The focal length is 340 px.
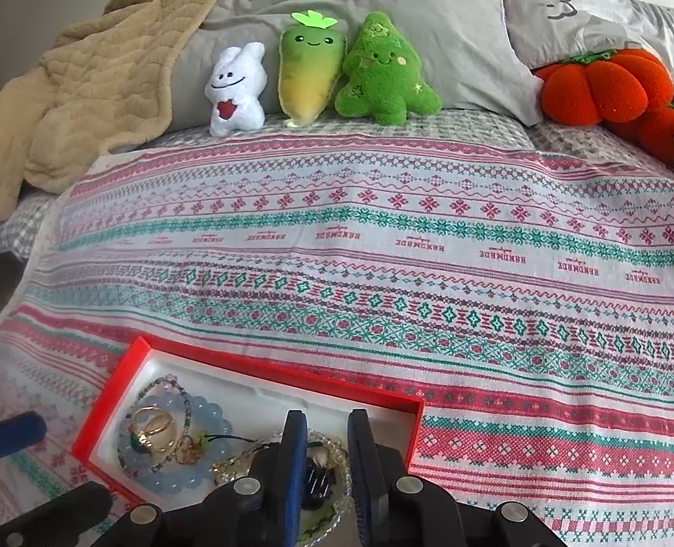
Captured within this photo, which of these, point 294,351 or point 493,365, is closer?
point 493,365

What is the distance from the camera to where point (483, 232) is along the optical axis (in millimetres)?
278

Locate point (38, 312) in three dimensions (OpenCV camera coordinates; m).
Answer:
(-0.369, 0.027, 0.303)

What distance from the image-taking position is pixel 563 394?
168 millimetres

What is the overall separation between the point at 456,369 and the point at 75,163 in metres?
0.929

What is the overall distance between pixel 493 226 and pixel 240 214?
249mm

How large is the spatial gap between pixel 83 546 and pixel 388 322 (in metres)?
0.265

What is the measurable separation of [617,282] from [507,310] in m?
0.116

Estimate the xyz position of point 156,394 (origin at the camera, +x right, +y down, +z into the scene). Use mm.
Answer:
(-106, 67, 171)

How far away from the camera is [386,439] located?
0.137 m

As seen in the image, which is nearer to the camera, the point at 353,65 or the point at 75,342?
the point at 75,342

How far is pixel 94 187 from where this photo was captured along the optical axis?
47.9 cm

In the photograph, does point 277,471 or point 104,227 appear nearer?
point 277,471

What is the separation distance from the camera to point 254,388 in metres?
0.167

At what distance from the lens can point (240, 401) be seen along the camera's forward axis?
0.541 ft

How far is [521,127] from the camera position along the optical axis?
1.823ft

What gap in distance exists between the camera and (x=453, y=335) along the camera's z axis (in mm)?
212
